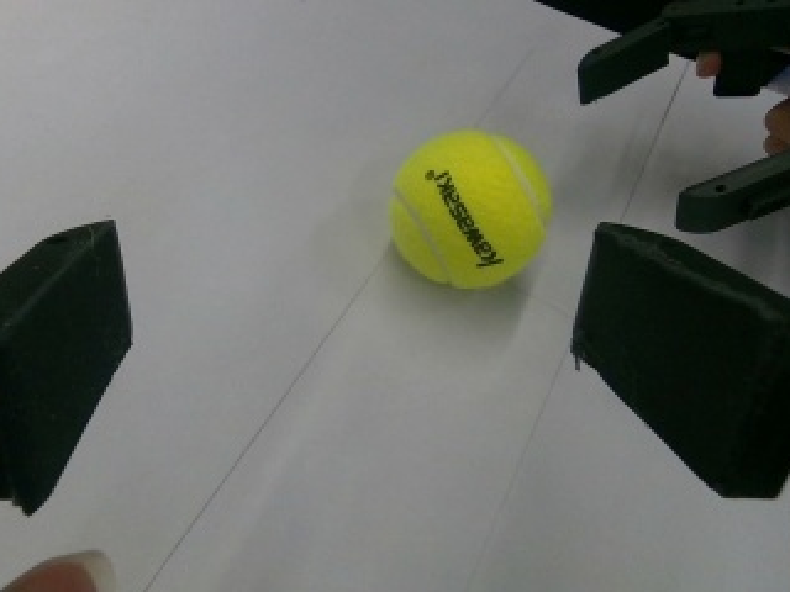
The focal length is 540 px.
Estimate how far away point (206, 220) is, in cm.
25.7
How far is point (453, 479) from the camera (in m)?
0.20
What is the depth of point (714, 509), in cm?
20.7
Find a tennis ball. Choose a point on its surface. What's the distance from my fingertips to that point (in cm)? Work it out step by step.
Where the fingertips would meet: at (342, 273), depth ≈ 10.8 cm
Tennis ball: at (472, 196), depth ≈ 20.1 cm
Forward = object depth - fingertip depth = 20.1 - 10.8 = 9.3 cm
Right of the fingertips ≈ 5.3 cm
Down from the fingertips ≈ -3.3 cm
Distance = √(forward² + right² + down²) = √(9.3² + 5.3² + (-3.3)²) = 11.2 cm
